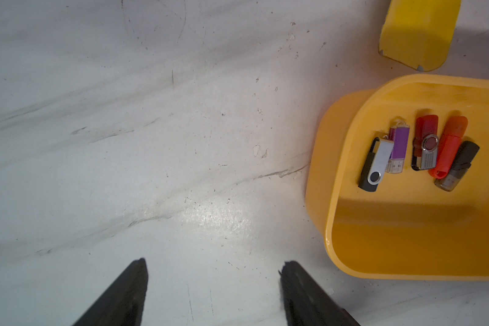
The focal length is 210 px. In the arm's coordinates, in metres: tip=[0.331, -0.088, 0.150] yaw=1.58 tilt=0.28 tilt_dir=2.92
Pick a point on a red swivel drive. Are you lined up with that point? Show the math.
Red swivel drive: pixel (455, 127)
Going straight down, the gripper lands at: (210, 179)
Gap right in the picture ~ 0.261 m
Gap up in the picture ~ 0.051 m
Picture right, in the arm's axes = (cos(yaw), sin(yaw)) = (cos(1.58), sin(1.58)) = (-0.009, 1.000)
Picture up, in the arm's axes = (-sin(yaw), cos(yaw)) = (-1.000, -0.009)
Move = gap right * picture right + gap up * picture up = 0.261 * (-0.009, 1.000) + 0.051 * (-1.000, -0.009) = (-0.053, 0.261) m
New position = tip + move = (0.331, -0.088) + (-0.053, 0.261) = (0.278, 0.173) m
Length of the move = sqrt((-0.053)**2 + 0.261**2) = 0.266 m
Lined up (within 0.02 m)? 0.266 >= 0.02, so no
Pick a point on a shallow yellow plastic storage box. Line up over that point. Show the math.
Shallow yellow plastic storage box: pixel (408, 231)
Going straight down, the gripper lands at: (210, 179)
Gap right in the picture ~ 0.235 m
Gap up in the picture ~ -0.065 m
Picture right, in the arm's axes = (cos(yaw), sin(yaw)) = (cos(1.58), sin(1.58)) = (-0.009, 1.000)
Picture up, in the arm's axes = (-sin(yaw), cos(yaw)) = (-1.000, -0.009)
Move = gap right * picture right + gap up * picture up = 0.235 * (-0.009, 1.000) + (-0.065) * (-1.000, -0.009) = (0.063, 0.236) m
New position = tip + move = (0.331, -0.088) + (0.063, 0.236) = (0.394, 0.148) m
Length of the move = sqrt(0.063**2 + 0.236**2) = 0.244 m
Lined up already (within 0.02 m)? 0.244 >= 0.02, so no
